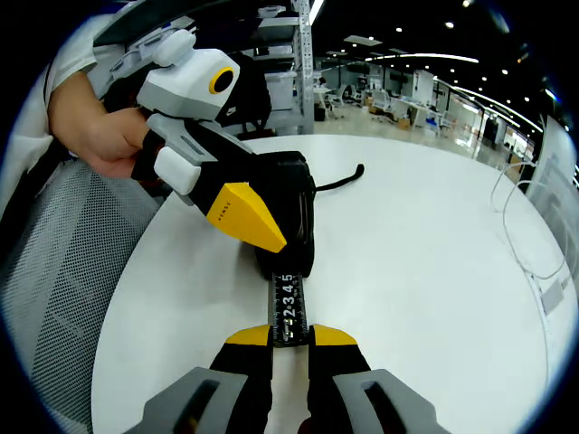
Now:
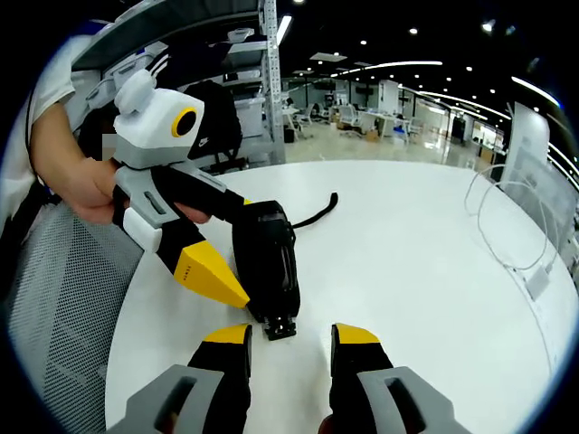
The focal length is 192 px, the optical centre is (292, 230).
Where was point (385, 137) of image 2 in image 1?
[417, 127]
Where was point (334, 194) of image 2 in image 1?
[360, 166]
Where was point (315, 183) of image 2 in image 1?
[342, 156]
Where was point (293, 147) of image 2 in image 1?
[323, 126]
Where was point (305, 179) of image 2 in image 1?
[332, 150]
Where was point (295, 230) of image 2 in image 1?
[316, 191]
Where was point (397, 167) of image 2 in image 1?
[426, 152]
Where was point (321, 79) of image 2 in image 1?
[355, 61]
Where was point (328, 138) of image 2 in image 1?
[359, 121]
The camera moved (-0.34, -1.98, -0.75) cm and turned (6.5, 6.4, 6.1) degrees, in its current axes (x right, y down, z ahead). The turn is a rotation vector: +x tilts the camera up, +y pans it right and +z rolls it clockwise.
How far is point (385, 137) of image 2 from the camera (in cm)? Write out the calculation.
Same point in image 1: (417, 127)
Lens distortion: too large to triangulate
Estimated depth ≈ 362.1 cm
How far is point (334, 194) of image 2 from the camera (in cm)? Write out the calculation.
Same point in image 1: (360, 166)
Lens distortion: too large to triangulate
Estimated depth ≈ 31.9 cm
